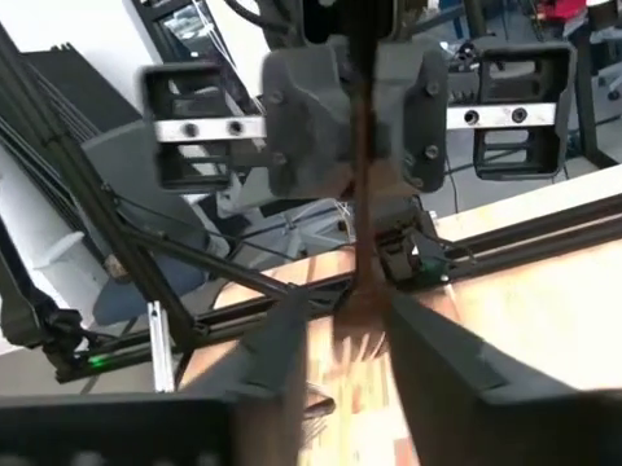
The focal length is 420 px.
**Which one is closer up, pixel (290,307) or pixel (279,118)?**
Pixel (290,307)

**dist pixel (404,143) to pixel (144,269)? A rough figure will do. Say it as you would aloud.**
Twenty-one inches

**How far does the camera sit from pixel (312,145)? A rough figure will do. Say it as you would aloud.**
Seven inches

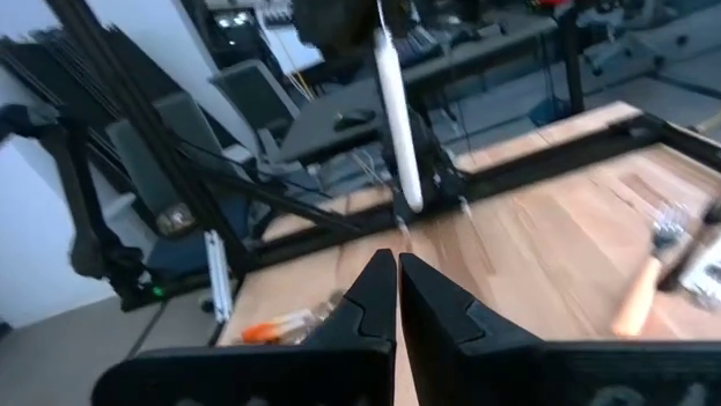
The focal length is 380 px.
**Which one is closer up, pixel (279,119) or pixel (597,96)?**
Pixel (279,119)

**dist pixel (616,31) to pixel (222,101)? A rough figure will do. Say it as you would aloud.**
One hundred twenty-nine inches

**How far does the camera sit from pixel (694,93)? A rough figure will do. Say it as you would aloud.**
Eighty-eight inches

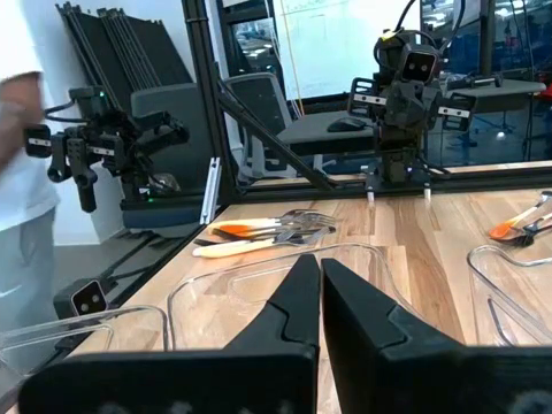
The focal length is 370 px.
**Which one is closer up, pixel (352,373) or pixel (293,60)?**
Pixel (352,373)

**dist pixel (214,115) to pixel (106,158)? A rough figure will do. Say it as you would aloud.**
Ten inches

**How far does the camera sit from pixel (214,115)? A rough figure will do. Say it as you would aloud.**
Thirty inches

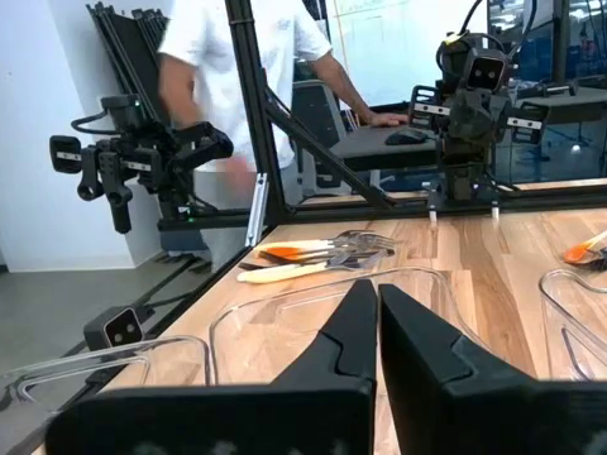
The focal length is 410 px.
**Which one is closer up, pixel (402,266) or pixel (113,282)?**
Pixel (402,266)

**dist pixel (524,416) to pixel (402,266)? A rough figure will do. Say it as you would aloud.**
Twenty-one inches

**How far does the camera sit from pixel (113,104)? A rough figure will do. Say it as you would aloud.**
Thirty inches

